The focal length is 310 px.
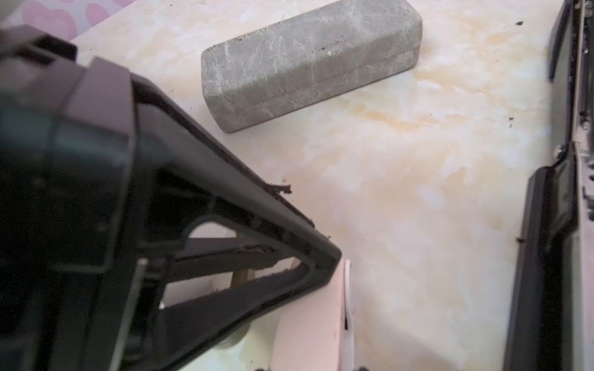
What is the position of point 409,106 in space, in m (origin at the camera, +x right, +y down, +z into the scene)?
(0.078, -0.050, 0.215)

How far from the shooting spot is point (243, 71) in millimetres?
225

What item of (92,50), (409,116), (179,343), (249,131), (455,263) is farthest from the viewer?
(92,50)

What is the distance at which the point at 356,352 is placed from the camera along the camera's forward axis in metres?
0.130

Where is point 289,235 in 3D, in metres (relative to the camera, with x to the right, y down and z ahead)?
(-0.002, 0.014, 0.090)

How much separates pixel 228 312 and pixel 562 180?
146 millimetres

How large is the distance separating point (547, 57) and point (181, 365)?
0.900ft

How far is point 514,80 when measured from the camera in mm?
206

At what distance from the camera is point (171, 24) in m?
0.401

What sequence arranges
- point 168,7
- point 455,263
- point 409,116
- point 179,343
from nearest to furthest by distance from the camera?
point 179,343
point 455,263
point 409,116
point 168,7

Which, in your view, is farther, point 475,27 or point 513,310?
point 475,27

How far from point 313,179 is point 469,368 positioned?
0.401 feet

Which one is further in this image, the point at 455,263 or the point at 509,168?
the point at 509,168

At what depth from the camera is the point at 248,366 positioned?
138mm

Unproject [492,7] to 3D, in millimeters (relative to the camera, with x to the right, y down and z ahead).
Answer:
(164, -139, 263)

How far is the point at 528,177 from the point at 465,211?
0.129 ft

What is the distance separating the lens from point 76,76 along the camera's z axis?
0.219ft

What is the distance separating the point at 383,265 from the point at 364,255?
0.035 feet

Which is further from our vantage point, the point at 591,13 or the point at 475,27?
the point at 475,27

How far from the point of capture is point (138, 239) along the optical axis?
55 mm

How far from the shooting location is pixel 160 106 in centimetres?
8.8

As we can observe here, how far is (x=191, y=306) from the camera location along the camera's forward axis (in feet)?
0.300

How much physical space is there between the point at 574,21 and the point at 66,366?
0.917 feet
